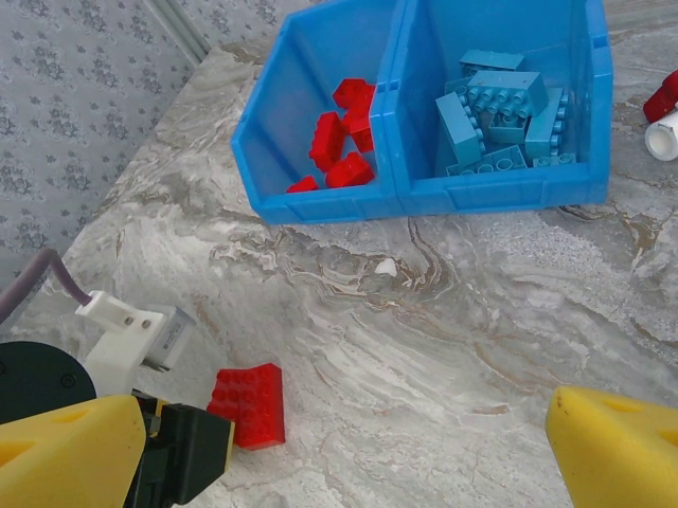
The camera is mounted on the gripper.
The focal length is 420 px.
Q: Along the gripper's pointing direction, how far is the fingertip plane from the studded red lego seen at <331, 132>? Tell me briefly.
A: Still 404 millimeters.
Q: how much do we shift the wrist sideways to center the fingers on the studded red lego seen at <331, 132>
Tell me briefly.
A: Close to 10 millimeters to the left.
